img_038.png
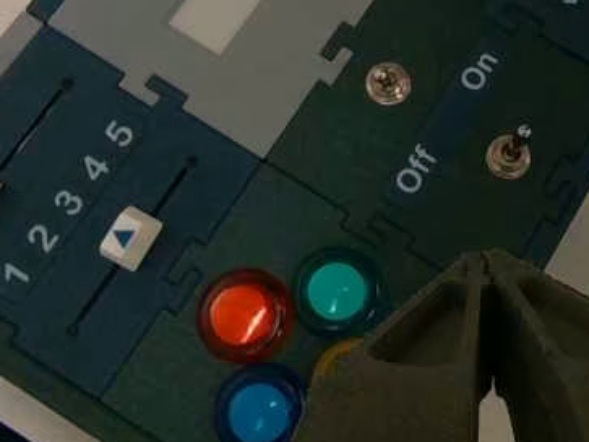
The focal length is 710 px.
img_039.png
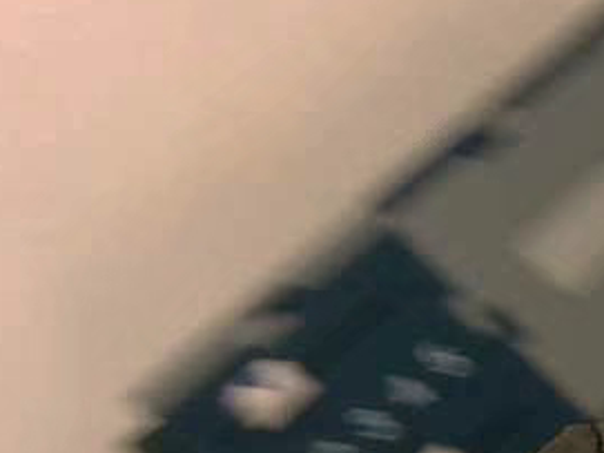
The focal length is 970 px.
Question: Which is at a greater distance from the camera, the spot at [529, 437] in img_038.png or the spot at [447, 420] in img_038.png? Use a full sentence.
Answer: Out of the spot at [529, 437] in img_038.png and the spot at [447, 420] in img_038.png, the one further from the camera is the spot at [529, 437] in img_038.png.

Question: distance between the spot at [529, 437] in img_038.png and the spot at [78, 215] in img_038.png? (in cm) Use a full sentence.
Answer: The distance of the spot at [529, 437] in img_038.png from the spot at [78, 215] in img_038.png is about 20.5 centimetres.

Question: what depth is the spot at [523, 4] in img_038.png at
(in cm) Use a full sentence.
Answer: The photo places the spot at [523, 4] in img_038.png at a depth of 26.5 centimetres.

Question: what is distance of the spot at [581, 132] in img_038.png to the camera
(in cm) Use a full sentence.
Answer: The depth of the spot at [581, 132] in img_038.png is 25.6 centimetres.

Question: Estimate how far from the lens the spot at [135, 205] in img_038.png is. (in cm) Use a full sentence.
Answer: Along the camera's viewing axis, the spot at [135, 205] in img_038.png is 27.4 centimetres out.

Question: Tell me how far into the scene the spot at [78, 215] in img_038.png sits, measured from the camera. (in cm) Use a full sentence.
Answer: The camera's distance to the spot at [78, 215] in img_038.png comes out to 27.6 centimetres.

